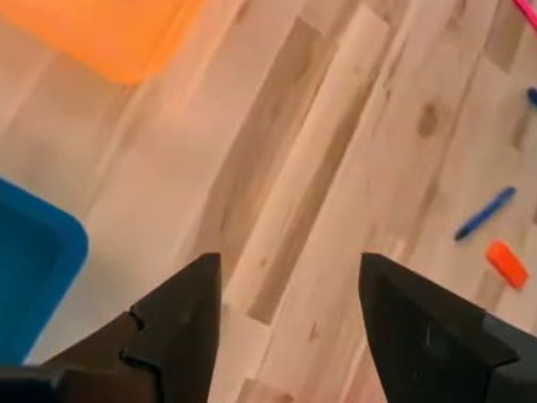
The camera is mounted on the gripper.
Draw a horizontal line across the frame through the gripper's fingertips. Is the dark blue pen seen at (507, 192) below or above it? Above.
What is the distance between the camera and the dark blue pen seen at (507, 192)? 17.7in.
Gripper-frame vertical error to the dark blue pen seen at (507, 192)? 3.7in down.
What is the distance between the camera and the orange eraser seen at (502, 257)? 17.4in.
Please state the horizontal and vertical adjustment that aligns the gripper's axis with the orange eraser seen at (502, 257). 8.8in to the right and 5.9in down.
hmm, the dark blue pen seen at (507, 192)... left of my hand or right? Right.
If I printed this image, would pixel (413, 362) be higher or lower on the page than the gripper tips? Lower.
